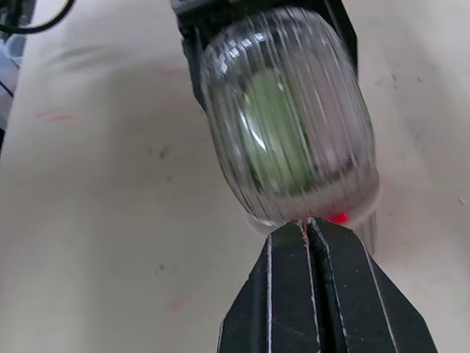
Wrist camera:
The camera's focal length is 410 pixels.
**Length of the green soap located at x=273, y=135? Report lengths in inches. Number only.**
1.5

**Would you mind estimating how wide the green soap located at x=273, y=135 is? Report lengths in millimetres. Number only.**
19

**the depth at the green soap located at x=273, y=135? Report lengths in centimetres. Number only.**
12.7

